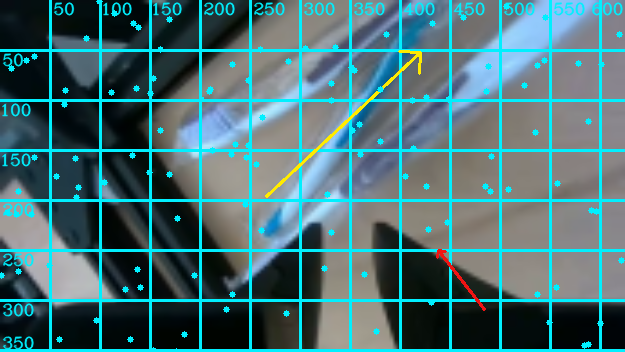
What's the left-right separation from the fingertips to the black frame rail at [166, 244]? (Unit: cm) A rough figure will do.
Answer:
Left by 9 centimeters
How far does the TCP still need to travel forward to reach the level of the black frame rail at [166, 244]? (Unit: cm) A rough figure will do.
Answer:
5 centimeters
